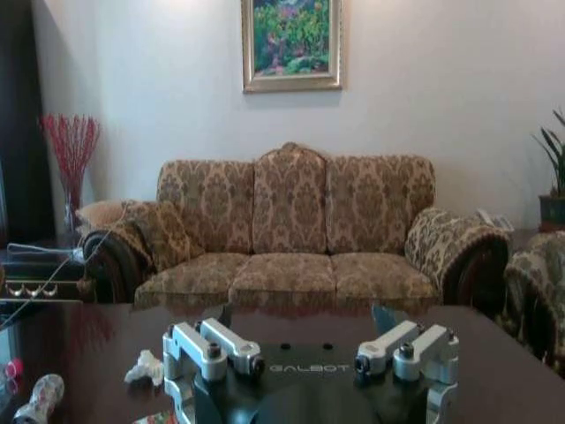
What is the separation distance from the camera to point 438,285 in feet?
4.570

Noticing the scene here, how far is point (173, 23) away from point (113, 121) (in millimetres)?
805

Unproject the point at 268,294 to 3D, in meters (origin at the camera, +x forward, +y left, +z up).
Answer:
(1.430, 0.085, -0.296)

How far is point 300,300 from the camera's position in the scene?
1.407 m

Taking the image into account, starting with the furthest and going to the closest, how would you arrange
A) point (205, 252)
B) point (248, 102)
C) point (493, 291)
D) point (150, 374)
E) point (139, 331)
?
point (248, 102)
point (205, 252)
point (493, 291)
point (139, 331)
point (150, 374)

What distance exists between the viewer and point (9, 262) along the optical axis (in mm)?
1705

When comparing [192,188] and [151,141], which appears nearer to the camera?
[192,188]

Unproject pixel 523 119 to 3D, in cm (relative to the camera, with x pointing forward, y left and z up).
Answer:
(212.9, -178.3, 53.9)

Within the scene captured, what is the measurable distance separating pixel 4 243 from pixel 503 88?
3.859 meters

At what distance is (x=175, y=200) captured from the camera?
6.832 feet

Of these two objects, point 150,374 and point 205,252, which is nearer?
point 150,374

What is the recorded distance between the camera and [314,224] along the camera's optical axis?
1.998 m

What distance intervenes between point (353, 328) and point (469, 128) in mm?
1919

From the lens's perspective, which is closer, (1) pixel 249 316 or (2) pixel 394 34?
(1) pixel 249 316

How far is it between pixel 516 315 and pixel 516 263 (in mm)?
236

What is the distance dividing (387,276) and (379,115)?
3.706ft

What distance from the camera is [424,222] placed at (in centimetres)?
178.7

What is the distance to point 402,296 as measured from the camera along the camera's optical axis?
138.0cm

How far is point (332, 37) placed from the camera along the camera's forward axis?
2.182 meters

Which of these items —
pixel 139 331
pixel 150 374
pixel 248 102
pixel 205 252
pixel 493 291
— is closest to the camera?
pixel 150 374

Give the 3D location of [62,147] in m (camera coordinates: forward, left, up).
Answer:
(2.258, 1.786, 0.409)

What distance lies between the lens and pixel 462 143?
2.181 metres

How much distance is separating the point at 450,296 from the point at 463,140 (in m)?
1.215
